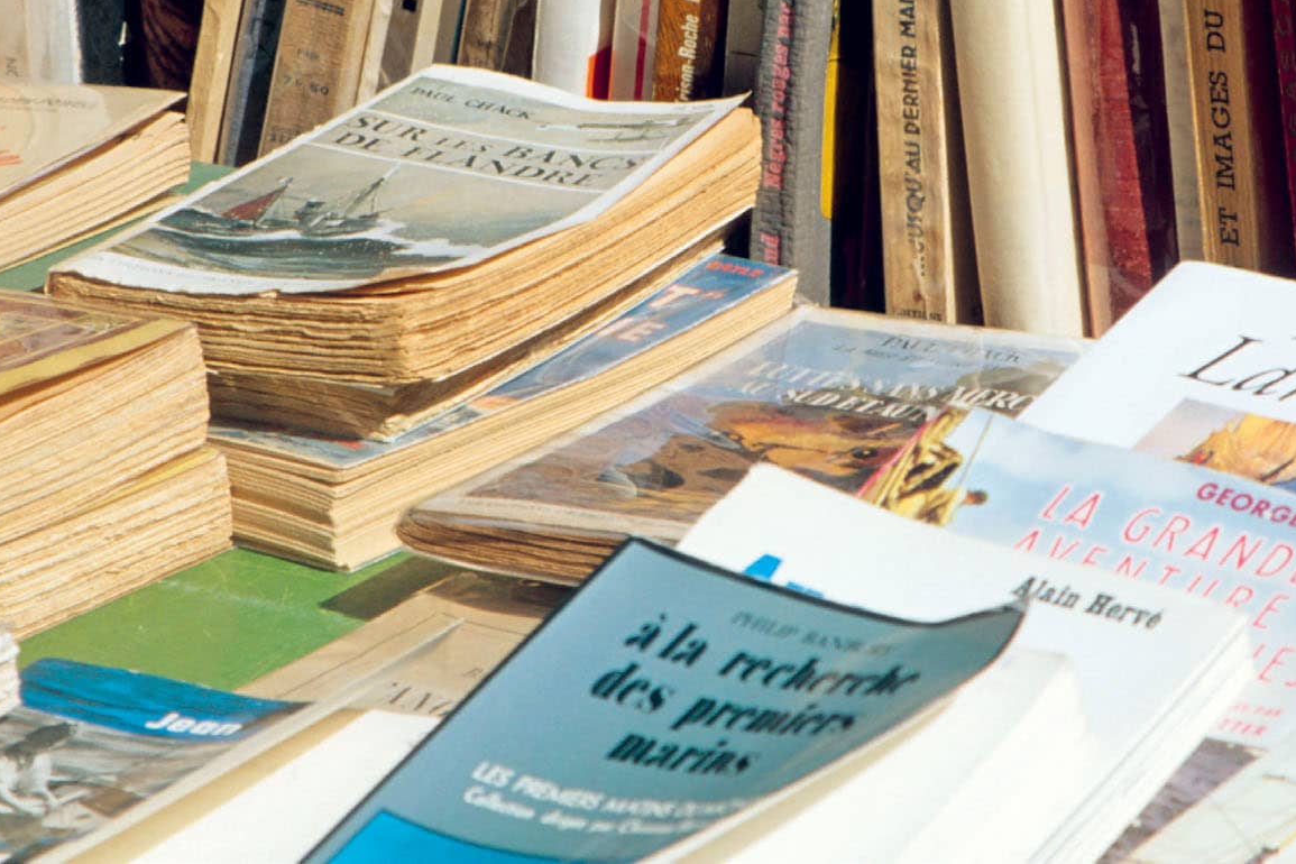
Query: distance from the surface at [993, 278] to the stack of worn paperback at pixel [425, 242]? No need to be exact. Reply in plain English.
Result: Approximately 0.18 m.
Query: distance from the surface at [605, 212] to the surface at [798, 33]? No need to be exact. Reply in plain English.
Result: Approximately 0.10 m.
Query: distance from camera to the surface at [74, 52]? No need to be exact. Reply in plain English.
Result: 1.26 m, roughly.
Query: What's the range from the camera to the stack of worn paperback at pixel [425, 242]? No need to be exact. Reply in plain English.
Result: I'd estimate 1.00 m.
Query: Range to the surface at [605, 212]? No need to be exact. Reply in plain English.
Result: Looks like 1.02 m.
